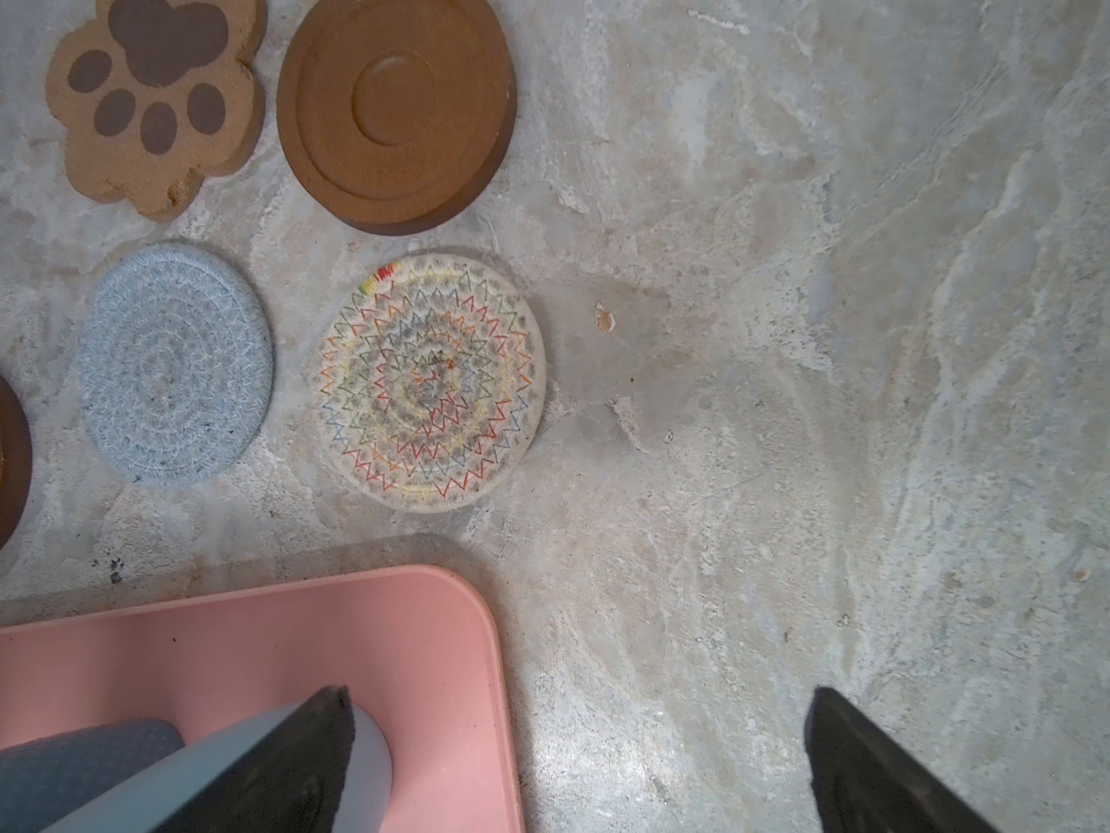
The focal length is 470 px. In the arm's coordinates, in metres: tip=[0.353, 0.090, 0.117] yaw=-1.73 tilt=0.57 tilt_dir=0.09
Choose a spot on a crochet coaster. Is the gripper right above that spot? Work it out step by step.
Crochet coaster: pixel (431, 377)
Going straight down, the gripper lands at: (600, 597)
Error right in the image ≈ -0.073 m
Error up in the image ≈ 0.089 m
Image right, in the arm's axes = (cos(yaw), sin(yaw)) = (cos(-1.73), sin(-1.73)) = (-0.159, -0.987)
Image up, in the arm's axes = (-sin(yaw), cos(yaw)) = (0.987, -0.159)
Move = error right × image right + error up × image up = -0.073 × (-0.159, -0.987) + 0.089 × (0.987, -0.159) = (0.099, 0.058) m
Target = tip + move = (0.353, 0.090) + (0.099, 0.058) = (0.452, 0.148) m
Distance to move = √(0.099² + 0.058²) = 0.115 m
Lined up (within 0.02 m)? 0.115 ≥ 0.02, so no
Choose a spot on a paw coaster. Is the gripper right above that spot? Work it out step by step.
Paw coaster: pixel (154, 94)
Going straight down, the gripper lands at: (600, 597)
Error right in the image ≈ -0.214 m
Error up in the image ≈ 0.224 m
Image right, in the arm's axes = (cos(yaw), sin(yaw)) = (cos(-1.73), sin(-1.73)) = (-0.159, -0.987)
Image up, in the arm's axes = (-sin(yaw), cos(yaw)) = (0.987, -0.159)
Move = error right × image right + error up × image up = -0.214 × (-0.159, -0.987) + 0.224 × (0.987, -0.159) = (0.255, 0.176) m
Target = tip + move = (0.353, 0.090) + (0.255, 0.176) = (0.608, 0.266) m
Distance to move = √(0.255² + 0.176²) = 0.310 m
Lined up (within 0.02 m)? 0.310 ≥ 0.02, so no
